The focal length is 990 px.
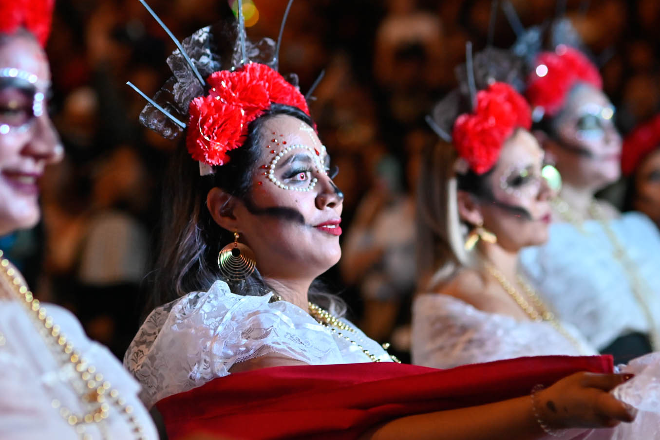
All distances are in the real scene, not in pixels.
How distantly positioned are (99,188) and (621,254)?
10.0 feet

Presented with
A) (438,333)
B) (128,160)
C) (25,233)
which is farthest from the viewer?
(128,160)

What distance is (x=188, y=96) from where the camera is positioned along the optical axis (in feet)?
8.10

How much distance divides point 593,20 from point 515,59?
325cm

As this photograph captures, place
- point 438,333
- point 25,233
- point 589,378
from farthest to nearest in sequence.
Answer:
point 25,233, point 438,333, point 589,378

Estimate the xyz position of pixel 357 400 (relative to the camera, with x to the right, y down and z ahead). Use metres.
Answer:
(0.06, 0.38, 2.06)

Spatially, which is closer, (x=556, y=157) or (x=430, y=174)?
(x=430, y=174)

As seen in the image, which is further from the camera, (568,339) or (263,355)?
(568,339)

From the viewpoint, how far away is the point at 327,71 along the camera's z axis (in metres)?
6.89

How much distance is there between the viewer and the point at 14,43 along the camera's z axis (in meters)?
1.50

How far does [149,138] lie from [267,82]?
3.53m

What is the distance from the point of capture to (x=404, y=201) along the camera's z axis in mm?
5912

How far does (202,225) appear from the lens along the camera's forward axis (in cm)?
243

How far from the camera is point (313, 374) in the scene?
2110 millimetres

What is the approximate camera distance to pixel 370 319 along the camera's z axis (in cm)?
555

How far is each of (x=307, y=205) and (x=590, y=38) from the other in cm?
471

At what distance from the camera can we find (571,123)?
12.7 ft

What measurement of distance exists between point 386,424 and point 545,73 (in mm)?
2109

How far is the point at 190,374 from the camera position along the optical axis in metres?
2.18

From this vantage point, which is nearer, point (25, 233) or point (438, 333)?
point (438, 333)

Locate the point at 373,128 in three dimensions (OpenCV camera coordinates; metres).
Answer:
(0.28, -0.59, 6.40)

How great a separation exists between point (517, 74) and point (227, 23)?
145 centimetres

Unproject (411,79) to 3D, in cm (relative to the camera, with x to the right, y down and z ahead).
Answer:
(54, -94, 659)
